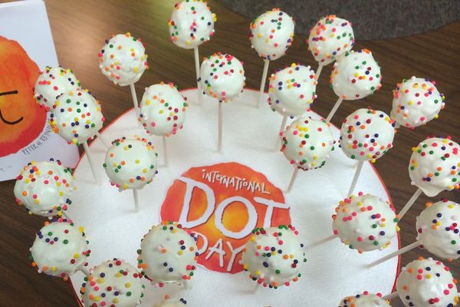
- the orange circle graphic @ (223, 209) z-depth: 60 cm
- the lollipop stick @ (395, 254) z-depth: 56 cm
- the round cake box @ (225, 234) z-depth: 59 cm
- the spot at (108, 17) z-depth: 77 cm
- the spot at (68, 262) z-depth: 53 cm
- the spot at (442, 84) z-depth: 73 cm
